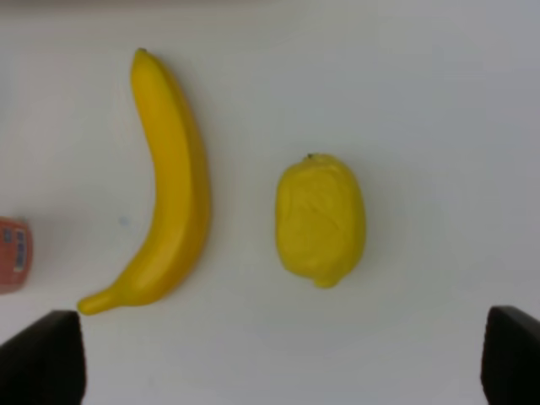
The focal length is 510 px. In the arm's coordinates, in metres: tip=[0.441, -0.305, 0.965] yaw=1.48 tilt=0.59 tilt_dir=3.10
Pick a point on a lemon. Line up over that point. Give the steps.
Lemon: at (321, 220)
Spot straight below the gripper: (289, 317)
Gap right in the image: about 0.020 m
Gap up in the image: about 0.057 m
Image right, in the arm's axes = (cos(yaw), sin(yaw)) = (cos(1.48), sin(1.48)) = (0.091, 0.996)
Image up, in the arm's axes = (-sin(yaw), cos(yaw)) = (-0.996, 0.091)
Move = gap right * image right + gap up * image up = 0.020 * (0.091, 0.996) + 0.057 * (-0.996, 0.091) = (-0.055, 0.025) m
Goal = tip + move = (0.441, -0.305) + (-0.055, 0.025) = (0.386, -0.280) m
Distance to move = sqrt((-0.055)^2 + 0.025^2) = 0.060 m
Lined up to begin with (within 0.02 m)? 0.060 >= 0.02, so no
